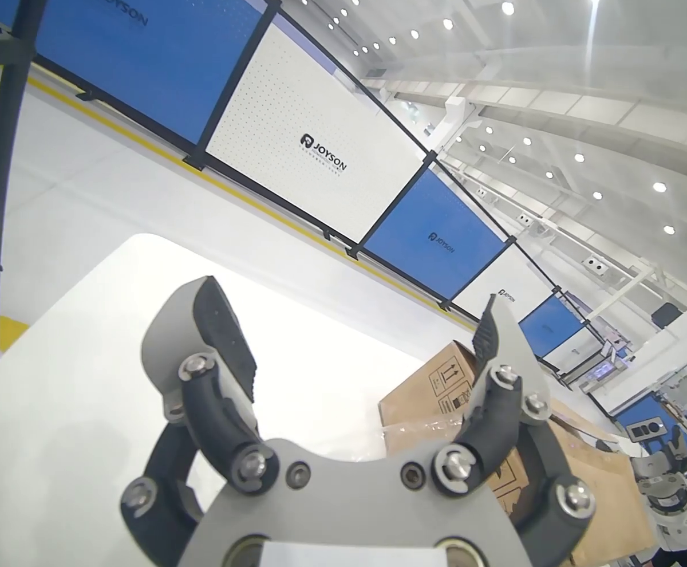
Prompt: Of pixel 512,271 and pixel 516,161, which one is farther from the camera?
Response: pixel 516,161

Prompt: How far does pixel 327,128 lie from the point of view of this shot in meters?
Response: 2.02 m

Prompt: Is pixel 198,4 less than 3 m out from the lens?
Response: yes

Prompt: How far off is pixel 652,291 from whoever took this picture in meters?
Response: 5.75 m

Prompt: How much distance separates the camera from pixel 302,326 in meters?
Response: 0.46 m

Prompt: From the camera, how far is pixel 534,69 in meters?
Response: 6.02 m

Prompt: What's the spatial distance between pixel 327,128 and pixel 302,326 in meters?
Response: 1.98 m

